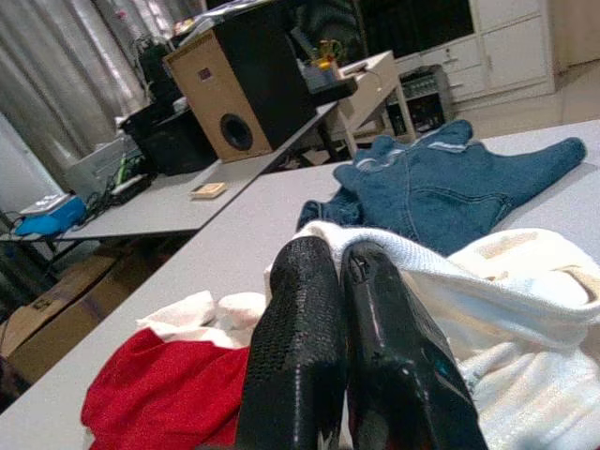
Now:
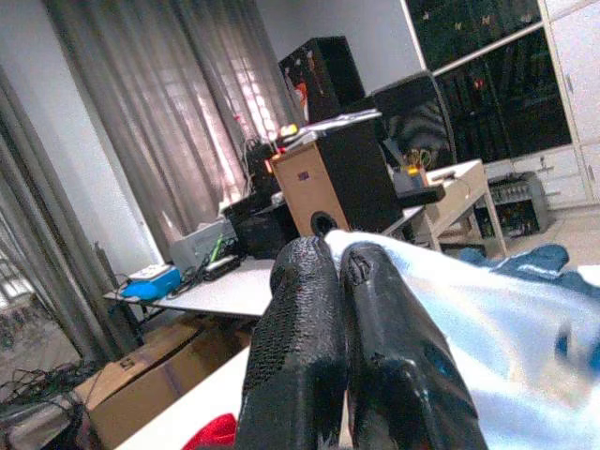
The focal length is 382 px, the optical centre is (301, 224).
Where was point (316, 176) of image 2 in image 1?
[219, 73]
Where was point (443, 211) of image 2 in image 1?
[357, 106]
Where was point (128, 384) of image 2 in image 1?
[46, 324]
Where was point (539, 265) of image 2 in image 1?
[449, 142]
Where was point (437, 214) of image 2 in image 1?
[351, 109]
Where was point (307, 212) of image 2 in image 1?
[214, 116]
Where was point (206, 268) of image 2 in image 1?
[113, 192]
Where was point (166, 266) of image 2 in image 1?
[64, 196]
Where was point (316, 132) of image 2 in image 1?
[212, 19]
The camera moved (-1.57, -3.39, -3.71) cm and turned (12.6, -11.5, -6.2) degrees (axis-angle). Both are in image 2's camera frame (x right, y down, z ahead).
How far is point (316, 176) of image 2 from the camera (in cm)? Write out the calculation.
Match in image 1: (219, 73)
Lens distortion: small
With the camera's turn undone = (219, 73) rotated by (-12.6, 11.5, 6.2) degrees = (311, 162)
Disparity in y = 162 - 176 = -14 px
Pixels from centre = 162 - 224 = -62 px
Depth = (focal length × move down - pixels from centre × move ahead) / disparity = (382 × (-3.39) - (-62) × (-3.71)) / (-14) = (-1294.98 - 230.02) / (-14) = -1525 / (-14) = 108.9 cm
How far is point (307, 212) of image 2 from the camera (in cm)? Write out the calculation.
Match in image 1: (214, 116)
Lens distortion: small
With the camera's turn undone = (214, 116) rotated by (-12.6, 11.5, 6.2) degrees = (301, 200)
Disparity in y = 200 - 212 = -12 px
Pixels from centre = 200 - 224 = -24 px
Depth = (focal length × move down - pixels from centre × move ahead) / disparity = (382 × (-3.39) - (-24) × (-3.71)) / (-12) = (-1294.98 - 89.04) / (-12) = -1384.02 / (-12) = 115.3 cm
